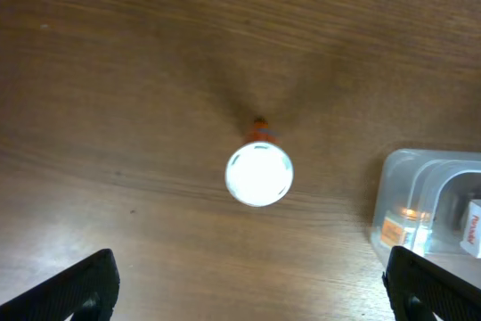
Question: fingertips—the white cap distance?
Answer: approx. 6 cm

